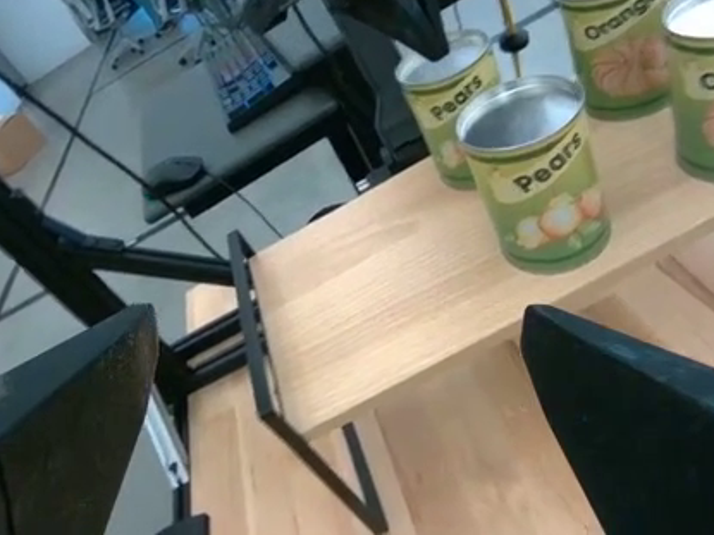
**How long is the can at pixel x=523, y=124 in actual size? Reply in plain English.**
It's about 0.115 meters long.

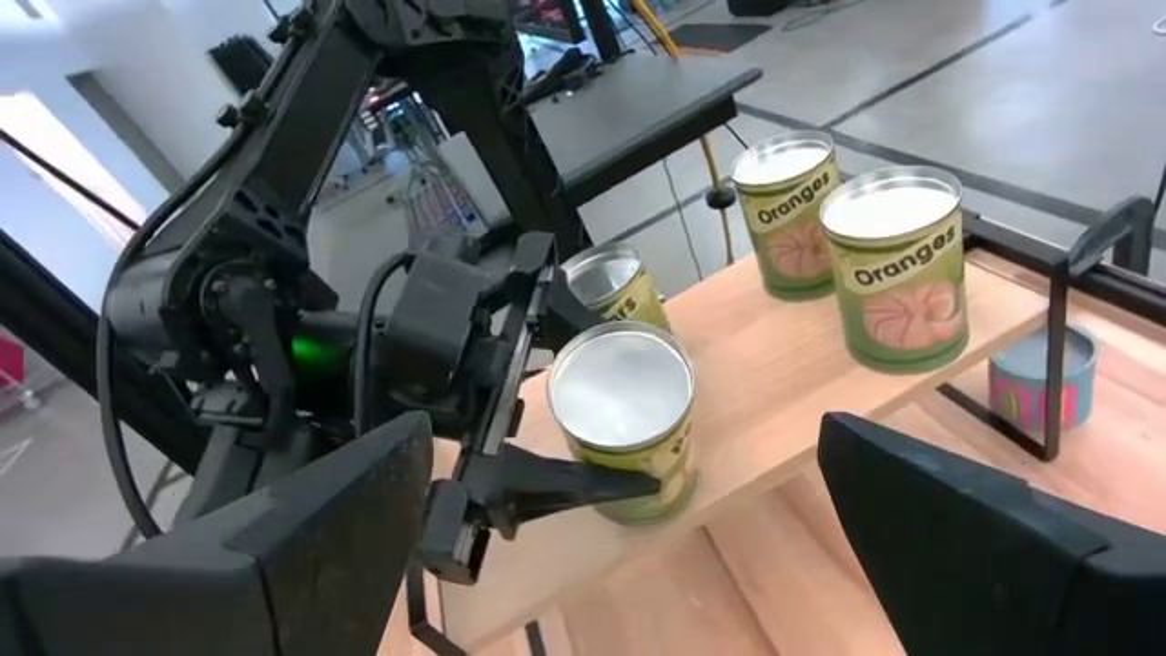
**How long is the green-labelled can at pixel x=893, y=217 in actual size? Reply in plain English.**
It's about 0.114 meters long.

